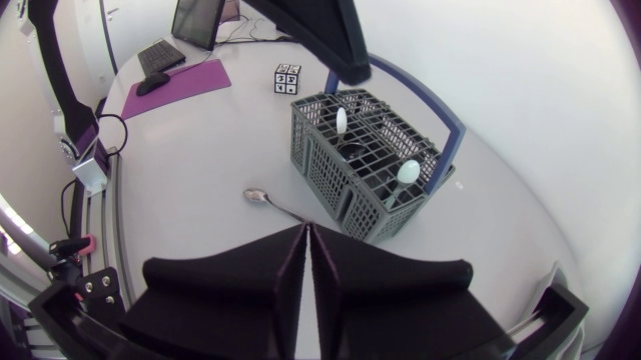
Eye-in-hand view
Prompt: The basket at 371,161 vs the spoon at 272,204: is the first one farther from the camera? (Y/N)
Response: N

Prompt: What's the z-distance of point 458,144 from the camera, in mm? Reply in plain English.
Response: The range from the camera to point 458,144 is 192 mm.

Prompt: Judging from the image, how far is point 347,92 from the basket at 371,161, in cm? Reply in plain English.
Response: In the real scene, point 347,92 and the basket at 371,161 are separated by 15.0 cm, point to point.

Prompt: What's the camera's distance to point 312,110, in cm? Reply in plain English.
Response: The distance between the lens and point 312,110 is 32.1 cm.

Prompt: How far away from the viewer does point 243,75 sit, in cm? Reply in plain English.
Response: The camera sees point 243,75 at a depth of 63.5 cm.

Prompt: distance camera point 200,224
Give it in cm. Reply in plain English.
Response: The range from the camera to point 200,224 is 31.1 cm.

